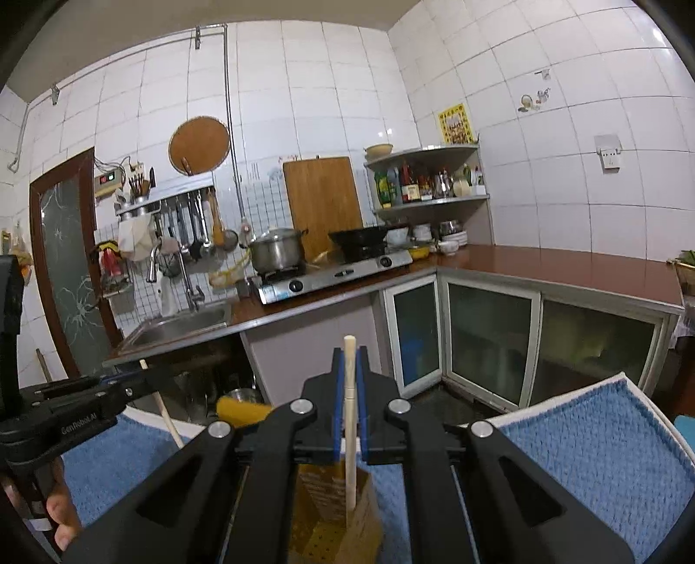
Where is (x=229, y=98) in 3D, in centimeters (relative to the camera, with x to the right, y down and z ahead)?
(-71.4, -112.1, 119.6)

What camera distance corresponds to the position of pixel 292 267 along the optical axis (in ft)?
3.783

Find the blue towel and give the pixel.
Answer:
(586,456)

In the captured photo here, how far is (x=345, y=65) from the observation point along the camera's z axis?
4.780ft

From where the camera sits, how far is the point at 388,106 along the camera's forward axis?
164.4cm

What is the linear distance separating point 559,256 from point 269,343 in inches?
52.31

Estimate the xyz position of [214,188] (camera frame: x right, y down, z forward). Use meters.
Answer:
(-0.717, -0.516, 1.240)

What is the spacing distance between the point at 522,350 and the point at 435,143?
1.492 metres

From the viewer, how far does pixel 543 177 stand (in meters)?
1.035

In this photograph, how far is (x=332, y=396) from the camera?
0.277ft

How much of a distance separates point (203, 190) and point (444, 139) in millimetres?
1560

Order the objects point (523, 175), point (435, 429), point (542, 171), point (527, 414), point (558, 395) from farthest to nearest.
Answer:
1. point (523, 175)
2. point (542, 171)
3. point (558, 395)
4. point (527, 414)
5. point (435, 429)

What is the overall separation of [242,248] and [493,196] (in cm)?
146.0

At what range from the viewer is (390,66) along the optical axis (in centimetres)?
159.7

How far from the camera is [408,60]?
1.514 meters

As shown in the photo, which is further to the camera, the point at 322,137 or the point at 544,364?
the point at 322,137

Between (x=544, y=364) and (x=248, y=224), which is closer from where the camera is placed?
(x=544, y=364)

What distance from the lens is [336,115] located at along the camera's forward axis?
1.503 metres
